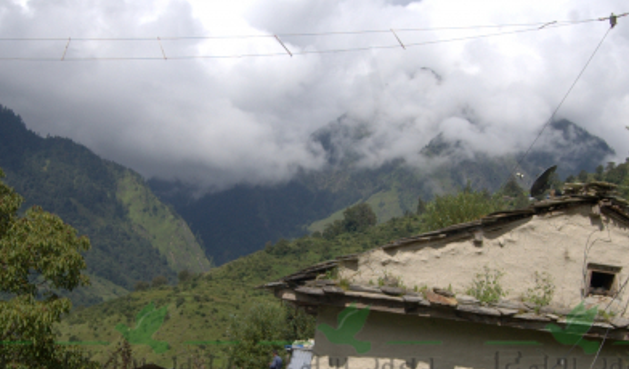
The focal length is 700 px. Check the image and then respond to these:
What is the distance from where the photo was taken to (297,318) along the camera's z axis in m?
43.5

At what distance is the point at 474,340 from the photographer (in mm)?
9451

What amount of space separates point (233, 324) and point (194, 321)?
11207 mm

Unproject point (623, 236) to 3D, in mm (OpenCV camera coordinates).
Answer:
(4429, 780, 10280)

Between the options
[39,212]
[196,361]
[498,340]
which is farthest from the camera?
[196,361]

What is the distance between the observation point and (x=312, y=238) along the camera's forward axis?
7517 centimetres

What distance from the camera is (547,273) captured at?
10118mm

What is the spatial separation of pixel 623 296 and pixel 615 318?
0.69 meters

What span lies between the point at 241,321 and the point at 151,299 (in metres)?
22.7

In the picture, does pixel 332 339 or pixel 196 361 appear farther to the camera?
pixel 196 361

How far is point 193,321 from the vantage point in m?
48.8

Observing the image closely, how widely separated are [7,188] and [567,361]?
511 inches

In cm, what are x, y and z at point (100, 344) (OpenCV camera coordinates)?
(-394, 293, 1240)

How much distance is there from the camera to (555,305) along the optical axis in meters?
9.90

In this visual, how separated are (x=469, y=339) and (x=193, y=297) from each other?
49451 millimetres

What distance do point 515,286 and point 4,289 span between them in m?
11.2

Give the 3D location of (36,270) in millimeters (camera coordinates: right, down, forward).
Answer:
(-6491, 2006, 15799)

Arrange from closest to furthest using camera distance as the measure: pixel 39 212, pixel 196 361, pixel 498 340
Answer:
pixel 498 340 → pixel 39 212 → pixel 196 361

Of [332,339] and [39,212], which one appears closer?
[332,339]

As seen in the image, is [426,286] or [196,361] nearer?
[426,286]

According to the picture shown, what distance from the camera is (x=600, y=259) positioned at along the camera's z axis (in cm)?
1022

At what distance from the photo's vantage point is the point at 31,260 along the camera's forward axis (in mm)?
15411

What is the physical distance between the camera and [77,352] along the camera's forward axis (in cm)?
1579
